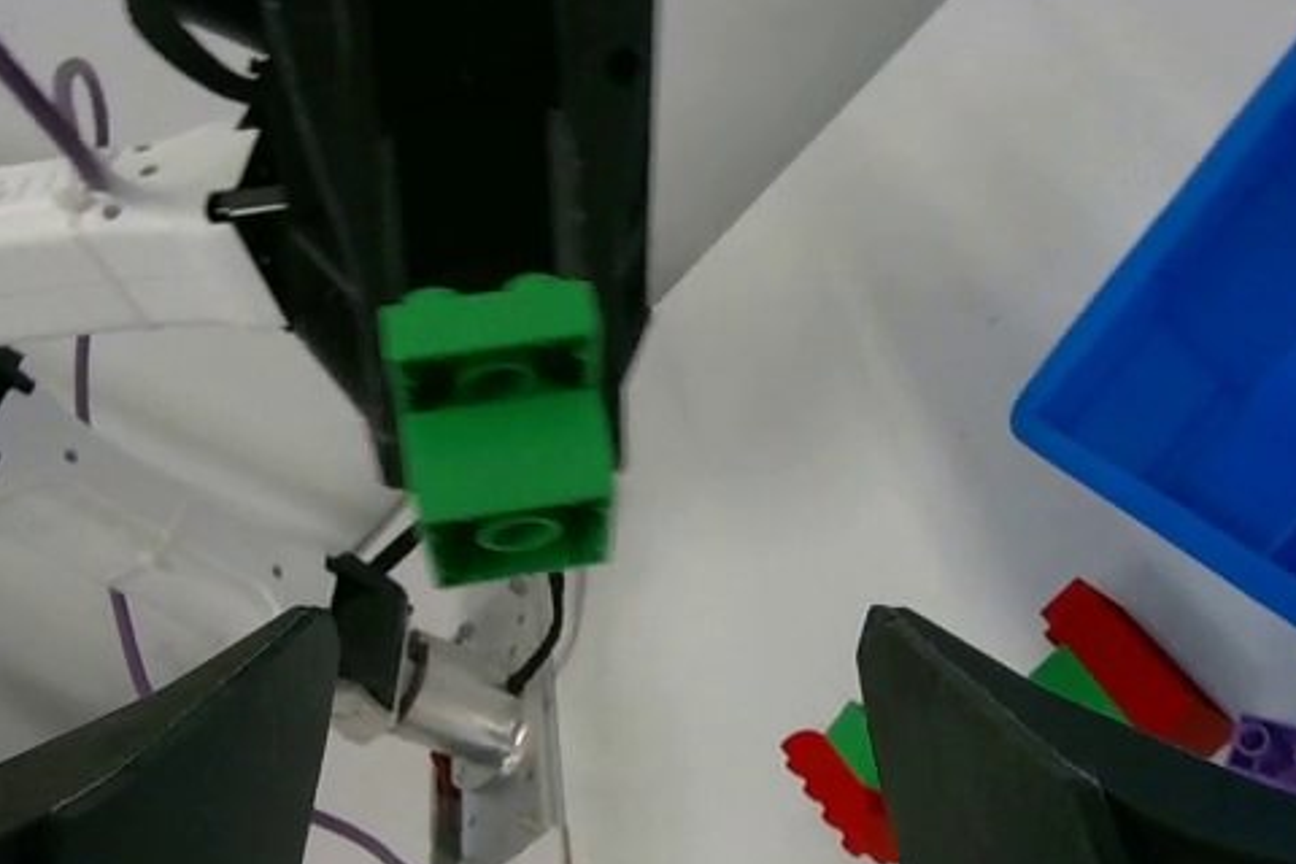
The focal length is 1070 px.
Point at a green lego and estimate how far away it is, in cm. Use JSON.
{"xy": [503, 430], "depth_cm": 16.6}
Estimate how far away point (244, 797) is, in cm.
11.1
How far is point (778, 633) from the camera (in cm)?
52.8
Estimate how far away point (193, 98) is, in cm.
74.0
